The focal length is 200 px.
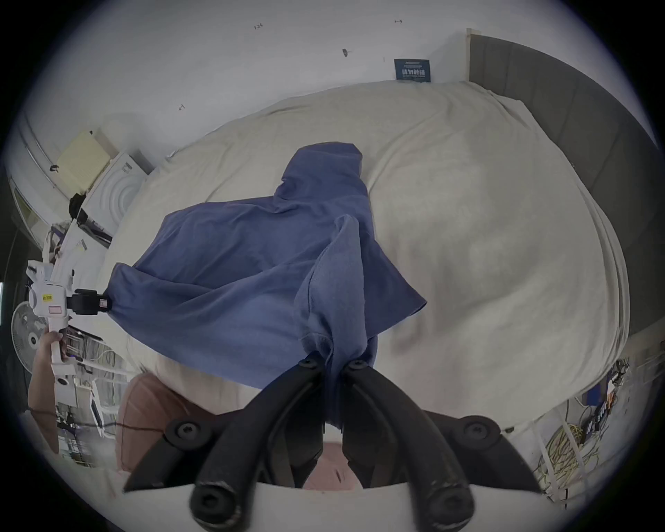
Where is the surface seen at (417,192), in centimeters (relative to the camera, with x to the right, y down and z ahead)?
(13.5, -11.8, 27.9)

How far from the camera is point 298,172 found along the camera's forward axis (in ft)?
1.014

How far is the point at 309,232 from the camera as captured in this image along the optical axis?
0.271 metres

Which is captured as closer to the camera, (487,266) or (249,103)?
(487,266)

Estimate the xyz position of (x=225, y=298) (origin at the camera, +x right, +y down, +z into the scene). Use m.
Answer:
(-0.143, 0.043, 0.238)

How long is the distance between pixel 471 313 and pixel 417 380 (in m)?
0.100

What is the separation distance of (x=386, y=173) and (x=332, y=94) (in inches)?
24.16

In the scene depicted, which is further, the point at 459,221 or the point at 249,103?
the point at 249,103

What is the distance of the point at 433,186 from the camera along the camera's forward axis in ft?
0.905

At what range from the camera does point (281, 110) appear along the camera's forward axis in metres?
0.605

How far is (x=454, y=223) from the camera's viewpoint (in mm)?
243

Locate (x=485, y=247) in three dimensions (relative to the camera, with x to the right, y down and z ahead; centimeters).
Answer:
(21.0, -2.6, 21.7)

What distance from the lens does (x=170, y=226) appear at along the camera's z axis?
0.400 meters

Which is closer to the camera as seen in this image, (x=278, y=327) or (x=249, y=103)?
(x=278, y=327)

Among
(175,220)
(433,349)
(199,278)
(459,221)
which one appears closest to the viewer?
(433,349)

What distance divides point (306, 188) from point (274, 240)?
0.100 metres

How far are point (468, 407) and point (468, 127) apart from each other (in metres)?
0.543

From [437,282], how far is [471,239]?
85 millimetres

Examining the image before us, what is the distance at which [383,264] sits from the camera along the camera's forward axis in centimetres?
21.5

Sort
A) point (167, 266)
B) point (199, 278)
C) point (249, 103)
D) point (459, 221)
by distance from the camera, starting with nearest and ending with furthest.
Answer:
point (459, 221), point (199, 278), point (167, 266), point (249, 103)

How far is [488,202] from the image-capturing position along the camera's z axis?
0.238 m

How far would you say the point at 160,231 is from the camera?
1.389 ft
